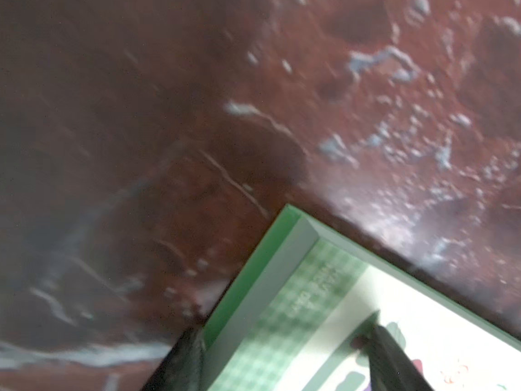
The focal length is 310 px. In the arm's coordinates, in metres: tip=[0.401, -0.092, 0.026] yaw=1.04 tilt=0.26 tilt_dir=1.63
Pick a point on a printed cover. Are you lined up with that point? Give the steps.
Printed cover: at (463, 348)
Spot straight below the gripper: (283, 340)
Error right in the picture: about 0.061 m
Error up in the picture: about -0.012 m
Picture right, in the arm's axes = (cos(yaw), sin(yaw)) = (cos(1.04), sin(1.04)) = (0.506, 0.862)
Picture up, in the arm's axes = (-sin(yaw), cos(yaw)) = (-0.862, 0.506)
Move = error right * picture right + error up * picture up = 0.061 * (0.506, 0.862) + (-0.012) * (-0.862, 0.506) = (0.041, 0.047) m
Target = tip + move = (0.401, -0.092) + (0.041, 0.047) = (0.442, -0.045) m
Distance to move = sqrt(0.041^2 + 0.047^2) = 0.062 m
Lined up (within 0.02 m)? 0.062 >= 0.02, so no
